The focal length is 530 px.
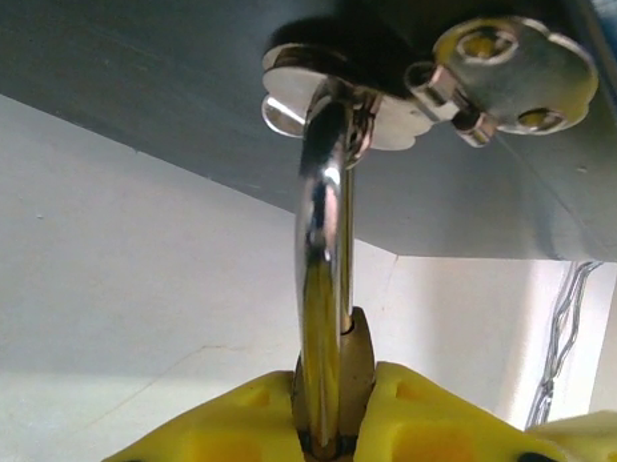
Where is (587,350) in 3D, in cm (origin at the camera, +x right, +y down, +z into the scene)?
(27.8, 12.0, 51.8)

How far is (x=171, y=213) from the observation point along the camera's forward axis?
0.14m

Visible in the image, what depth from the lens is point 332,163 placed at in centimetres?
6.1

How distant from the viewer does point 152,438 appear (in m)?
0.07

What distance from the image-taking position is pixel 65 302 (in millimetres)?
125

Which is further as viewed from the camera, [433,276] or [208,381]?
[433,276]

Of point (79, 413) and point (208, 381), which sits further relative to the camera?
point (208, 381)

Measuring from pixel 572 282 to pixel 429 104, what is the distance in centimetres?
43.4

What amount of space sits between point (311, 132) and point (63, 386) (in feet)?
0.33

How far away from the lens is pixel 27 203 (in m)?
0.12

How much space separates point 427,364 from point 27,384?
193 mm

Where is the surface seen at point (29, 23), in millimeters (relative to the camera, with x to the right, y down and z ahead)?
(-40, -30, 74)

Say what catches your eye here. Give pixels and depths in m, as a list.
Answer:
- small brass padlock (357,356): 0.087 m
- metal hasp (343,105): 0.064 m

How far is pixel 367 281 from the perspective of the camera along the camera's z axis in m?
0.22

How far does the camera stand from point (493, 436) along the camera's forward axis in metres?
0.07

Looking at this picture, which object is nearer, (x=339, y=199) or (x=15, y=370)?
(x=339, y=199)

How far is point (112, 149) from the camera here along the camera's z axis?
0.417ft

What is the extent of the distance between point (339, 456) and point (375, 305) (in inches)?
6.00
